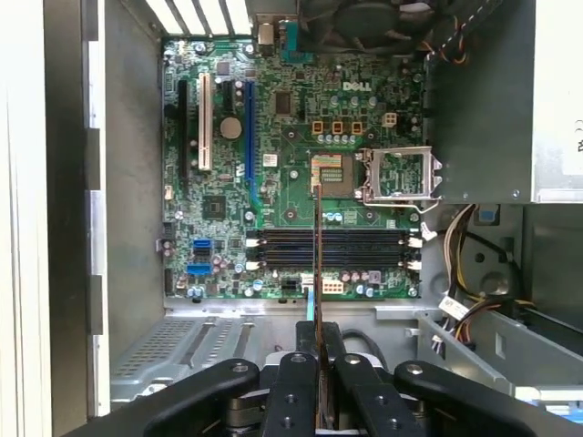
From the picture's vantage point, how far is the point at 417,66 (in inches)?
13.31

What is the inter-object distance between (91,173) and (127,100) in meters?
0.112

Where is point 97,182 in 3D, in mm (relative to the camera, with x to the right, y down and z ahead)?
(-102, -21, 186)

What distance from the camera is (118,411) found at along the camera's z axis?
0.084 metres

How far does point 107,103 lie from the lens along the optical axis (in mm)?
241

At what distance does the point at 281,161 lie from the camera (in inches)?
13.40

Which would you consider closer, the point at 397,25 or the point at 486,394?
the point at 486,394

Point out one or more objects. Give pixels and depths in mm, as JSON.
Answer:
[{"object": "motherboard", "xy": [273, 165], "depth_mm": 340}]

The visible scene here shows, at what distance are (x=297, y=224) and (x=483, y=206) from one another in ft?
0.608

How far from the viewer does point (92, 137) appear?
7.24 inches

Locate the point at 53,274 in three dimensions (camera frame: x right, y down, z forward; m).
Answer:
(-0.121, 0.026, 0.181)

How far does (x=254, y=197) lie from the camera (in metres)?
0.337

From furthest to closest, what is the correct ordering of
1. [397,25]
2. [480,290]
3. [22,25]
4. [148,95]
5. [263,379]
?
[480,290], [148,95], [397,25], [22,25], [263,379]

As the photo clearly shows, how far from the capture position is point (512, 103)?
0.716ft

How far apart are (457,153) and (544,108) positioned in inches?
3.57

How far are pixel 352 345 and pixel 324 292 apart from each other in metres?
0.073

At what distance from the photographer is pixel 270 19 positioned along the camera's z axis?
302 millimetres

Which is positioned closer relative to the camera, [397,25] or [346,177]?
[397,25]
